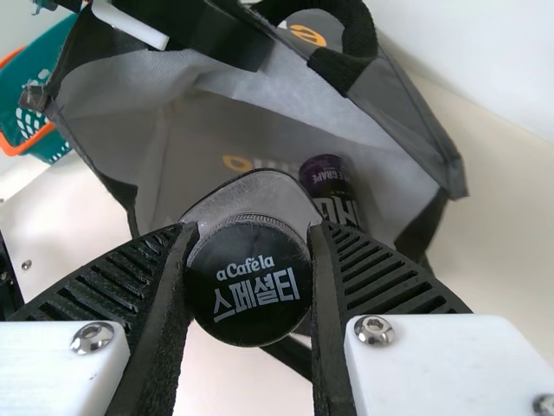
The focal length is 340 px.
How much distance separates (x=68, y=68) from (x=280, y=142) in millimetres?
269

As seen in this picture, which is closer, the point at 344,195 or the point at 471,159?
the point at 344,195

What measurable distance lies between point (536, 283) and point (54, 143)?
2.210 ft

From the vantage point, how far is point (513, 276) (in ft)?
1.068

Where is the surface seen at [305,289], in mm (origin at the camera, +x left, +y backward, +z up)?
(-8, -101, -24)

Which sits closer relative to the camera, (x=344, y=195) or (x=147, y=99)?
(x=147, y=99)

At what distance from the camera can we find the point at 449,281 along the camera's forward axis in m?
0.337

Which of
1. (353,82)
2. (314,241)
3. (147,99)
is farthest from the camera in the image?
(147,99)

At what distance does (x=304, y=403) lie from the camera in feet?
1.044

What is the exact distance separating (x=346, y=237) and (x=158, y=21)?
13.5cm

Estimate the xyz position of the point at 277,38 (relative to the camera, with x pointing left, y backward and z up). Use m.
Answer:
(0.000, -0.199, 0.099)

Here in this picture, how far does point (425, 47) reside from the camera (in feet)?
1.368

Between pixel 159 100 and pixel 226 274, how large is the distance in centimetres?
16.1

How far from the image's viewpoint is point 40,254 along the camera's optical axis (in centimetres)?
48.0

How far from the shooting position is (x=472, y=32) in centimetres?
35.7

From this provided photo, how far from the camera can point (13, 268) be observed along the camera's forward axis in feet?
1.578

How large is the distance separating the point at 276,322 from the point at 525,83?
39.4cm

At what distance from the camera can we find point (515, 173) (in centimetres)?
37.0

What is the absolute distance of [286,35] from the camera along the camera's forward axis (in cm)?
19.7

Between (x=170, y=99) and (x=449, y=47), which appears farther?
(x=449, y=47)

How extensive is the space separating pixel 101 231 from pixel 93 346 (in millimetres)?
456

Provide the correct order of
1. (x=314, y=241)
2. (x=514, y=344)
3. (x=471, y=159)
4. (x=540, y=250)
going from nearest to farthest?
(x=514, y=344)
(x=314, y=241)
(x=540, y=250)
(x=471, y=159)

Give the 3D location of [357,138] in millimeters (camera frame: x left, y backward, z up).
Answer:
(-51, -215, 44)
